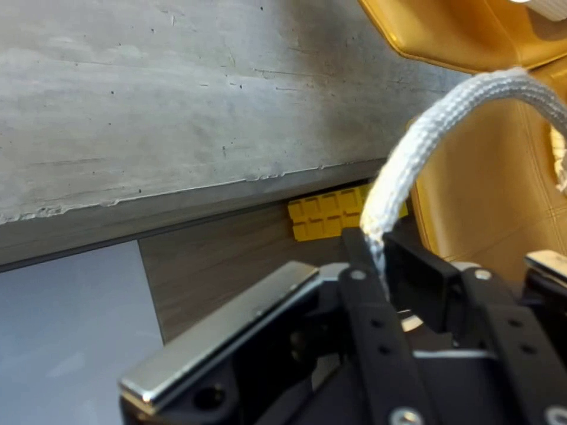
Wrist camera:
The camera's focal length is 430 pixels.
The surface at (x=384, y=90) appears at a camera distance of 869mm.
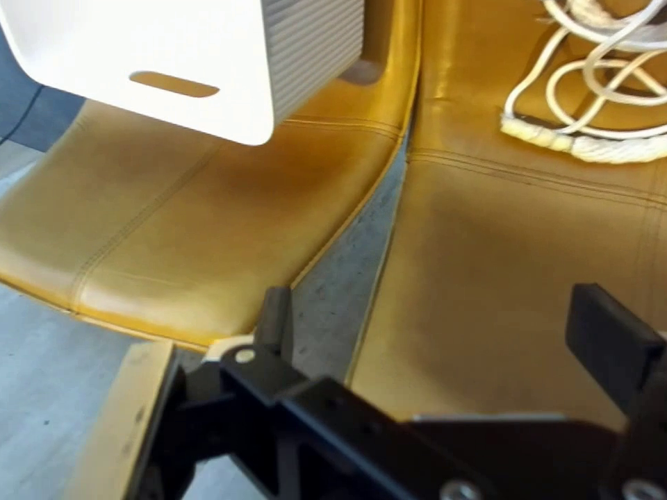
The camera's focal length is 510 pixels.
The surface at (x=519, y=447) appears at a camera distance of 88mm.
